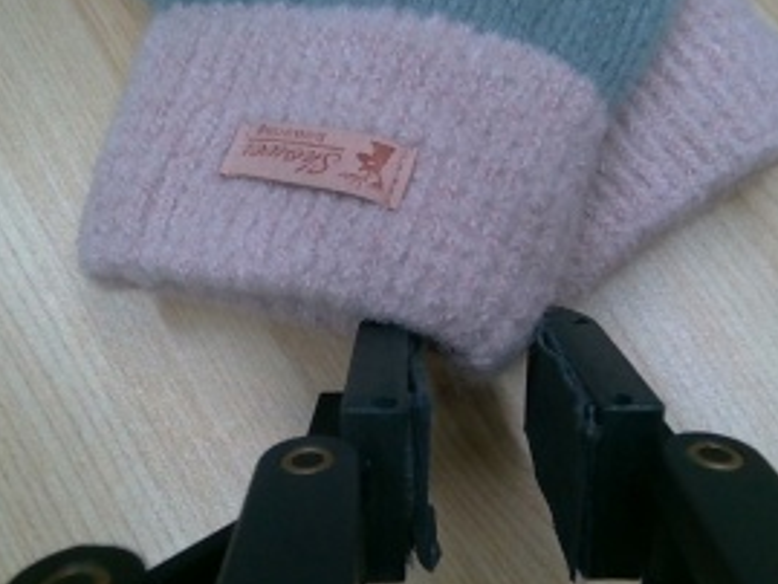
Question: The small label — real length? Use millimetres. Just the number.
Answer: 31

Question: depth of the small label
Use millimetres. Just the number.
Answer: 106

